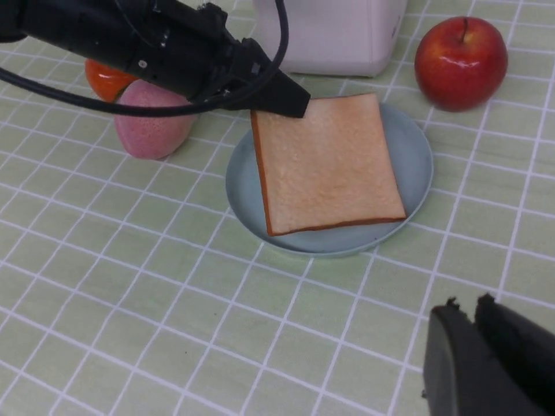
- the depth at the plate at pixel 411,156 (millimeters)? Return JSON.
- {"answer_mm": 476}
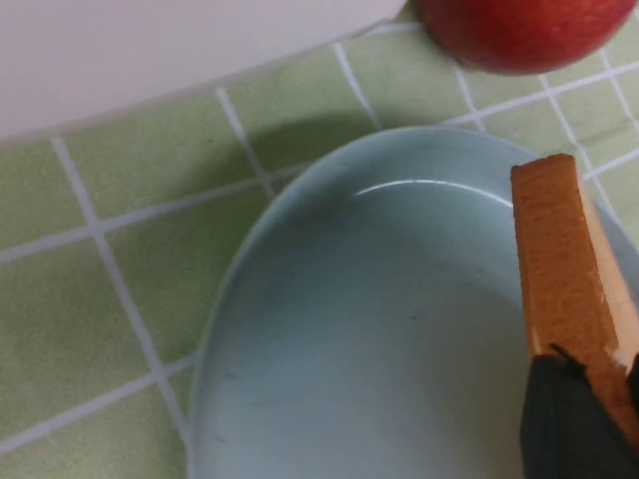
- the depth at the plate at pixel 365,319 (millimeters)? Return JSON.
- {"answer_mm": 182}
